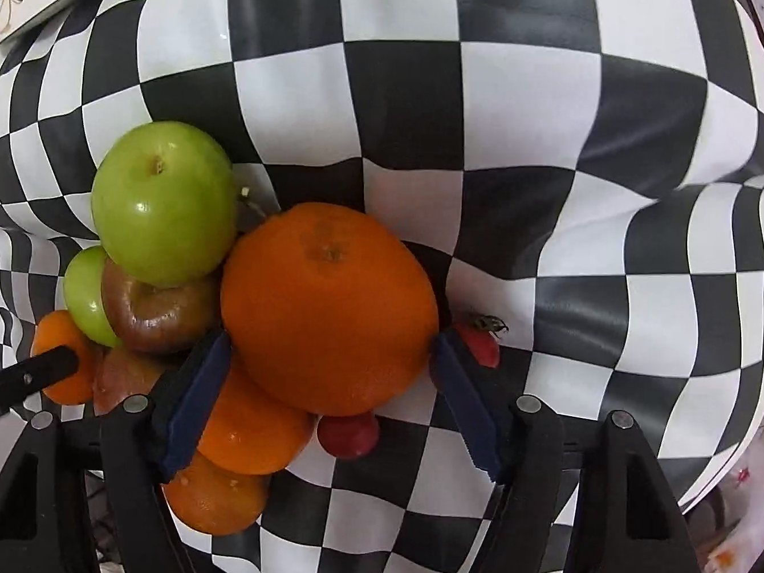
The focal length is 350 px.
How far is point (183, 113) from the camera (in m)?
0.12
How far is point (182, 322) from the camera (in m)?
0.12
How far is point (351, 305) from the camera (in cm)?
10.5
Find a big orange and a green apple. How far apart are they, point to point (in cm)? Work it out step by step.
Big orange: at (328, 310), depth ≈ 10.5 cm
Green apple: at (165, 202), depth ≈ 9.7 cm
Gap in the image plane ≈ 5.8 cm
Depth gap = 10.5 − 9.7 = 0.8 cm
Distance = √(gap in the image plane² + depth gap²) = √(5.8² + 0.8²) = 5.9 cm
